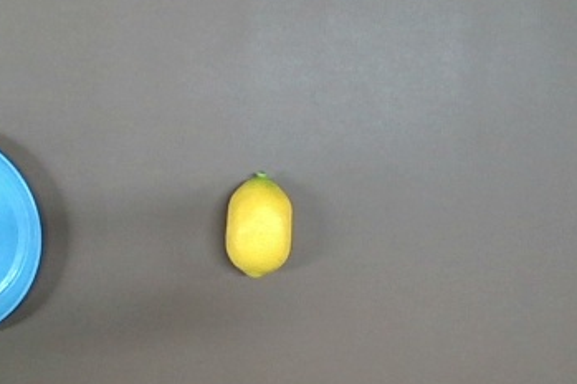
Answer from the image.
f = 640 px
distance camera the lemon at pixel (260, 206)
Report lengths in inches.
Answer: 21.6
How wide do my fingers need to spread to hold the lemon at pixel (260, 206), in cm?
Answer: 5.6
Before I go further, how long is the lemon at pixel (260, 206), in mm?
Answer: 91
